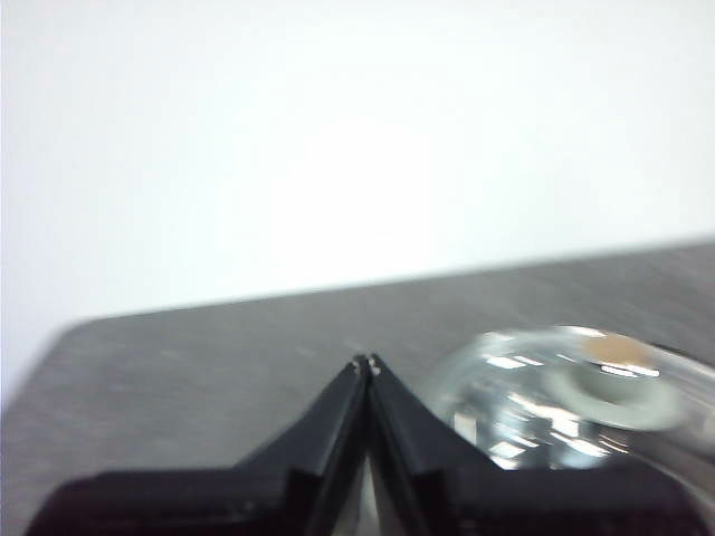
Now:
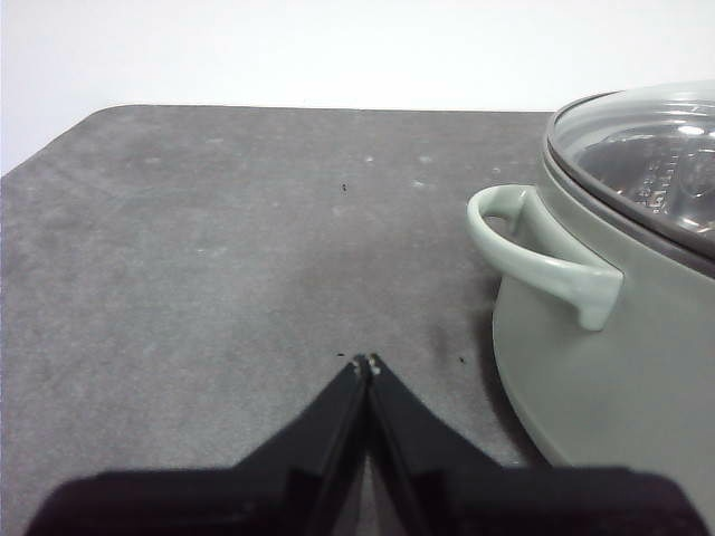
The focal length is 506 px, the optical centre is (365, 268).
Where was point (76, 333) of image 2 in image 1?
out of view
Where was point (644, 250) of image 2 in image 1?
hidden
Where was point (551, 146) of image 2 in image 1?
hidden
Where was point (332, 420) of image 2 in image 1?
on the gripper
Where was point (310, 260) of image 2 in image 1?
hidden
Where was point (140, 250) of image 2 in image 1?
hidden
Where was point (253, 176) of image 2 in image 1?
[195, 382]
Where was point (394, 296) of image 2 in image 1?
hidden
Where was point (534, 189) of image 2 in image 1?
hidden
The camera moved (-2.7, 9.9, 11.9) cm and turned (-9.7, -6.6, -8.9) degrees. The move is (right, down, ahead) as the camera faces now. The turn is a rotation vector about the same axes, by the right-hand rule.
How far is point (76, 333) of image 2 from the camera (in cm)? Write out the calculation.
In image 1: out of view, so can't triangulate
Estimated depth ≈ 32.0 cm
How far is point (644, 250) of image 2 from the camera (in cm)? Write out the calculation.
In image 1: hidden, so can't triangulate
Estimated depth ≈ 16.6 cm
